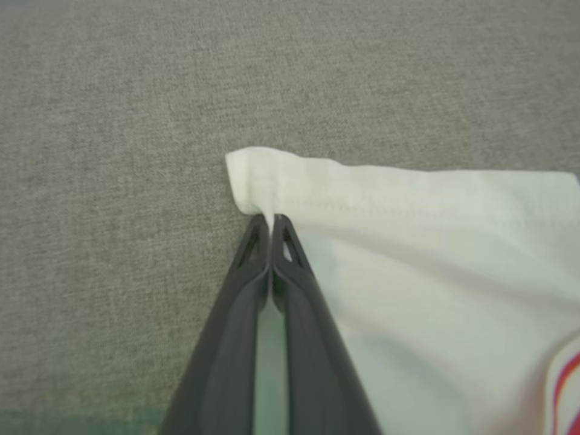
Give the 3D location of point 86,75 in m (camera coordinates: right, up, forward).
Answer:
(-0.082, 0.058, 0.109)

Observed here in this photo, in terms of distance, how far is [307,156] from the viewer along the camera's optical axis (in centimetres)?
11.2

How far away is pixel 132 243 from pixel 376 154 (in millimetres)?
94

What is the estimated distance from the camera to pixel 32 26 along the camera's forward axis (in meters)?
0.114

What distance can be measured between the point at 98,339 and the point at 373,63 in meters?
0.148

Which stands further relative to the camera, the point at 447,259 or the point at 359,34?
the point at 359,34

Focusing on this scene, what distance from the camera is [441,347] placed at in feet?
0.338

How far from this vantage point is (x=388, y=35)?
0.136 meters

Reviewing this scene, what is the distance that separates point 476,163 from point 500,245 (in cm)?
3.2

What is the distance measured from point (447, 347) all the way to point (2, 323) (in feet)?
0.472

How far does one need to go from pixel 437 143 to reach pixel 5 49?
0.186 metres

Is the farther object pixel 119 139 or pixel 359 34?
pixel 359 34

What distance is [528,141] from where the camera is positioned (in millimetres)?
127

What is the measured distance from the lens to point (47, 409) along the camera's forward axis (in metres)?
0.079

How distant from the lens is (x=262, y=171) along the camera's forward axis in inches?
4.25

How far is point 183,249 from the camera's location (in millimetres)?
95

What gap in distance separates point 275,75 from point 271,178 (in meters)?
0.046

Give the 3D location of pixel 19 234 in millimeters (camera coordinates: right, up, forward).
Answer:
(-91, -6, 89)

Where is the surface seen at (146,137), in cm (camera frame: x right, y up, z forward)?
(-5.3, 3.0, 10.4)

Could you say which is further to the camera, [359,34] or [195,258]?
[359,34]

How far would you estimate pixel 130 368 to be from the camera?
8.4 centimetres
